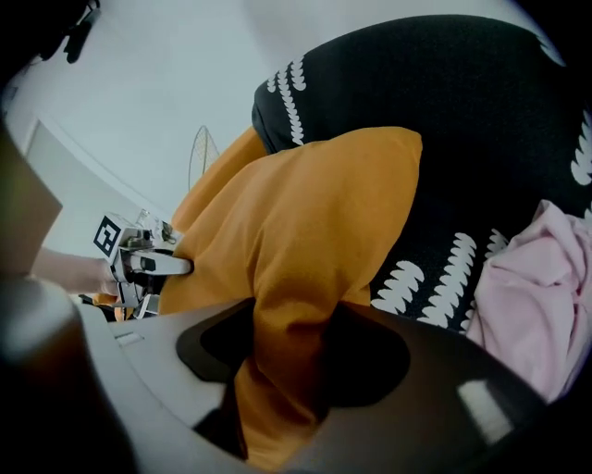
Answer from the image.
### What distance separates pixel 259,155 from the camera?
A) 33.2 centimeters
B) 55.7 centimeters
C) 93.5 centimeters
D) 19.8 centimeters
B

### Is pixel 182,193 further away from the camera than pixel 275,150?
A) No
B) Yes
B

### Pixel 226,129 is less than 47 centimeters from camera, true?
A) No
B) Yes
A

